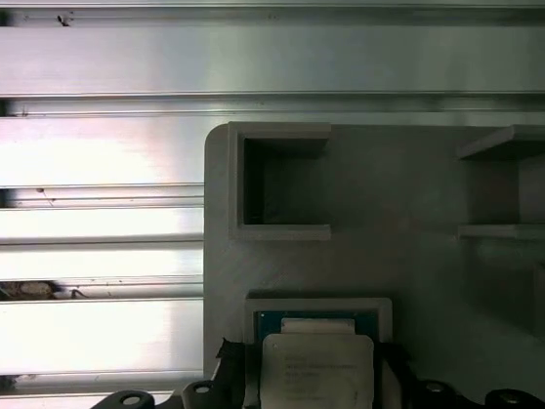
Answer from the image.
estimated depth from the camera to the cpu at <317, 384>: 5.7 in.
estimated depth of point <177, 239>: 6.7 in.
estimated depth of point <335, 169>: 6.5 in.
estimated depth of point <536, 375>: 6.3 in.
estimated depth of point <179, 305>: 6.6 in.
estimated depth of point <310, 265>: 6.4 in.
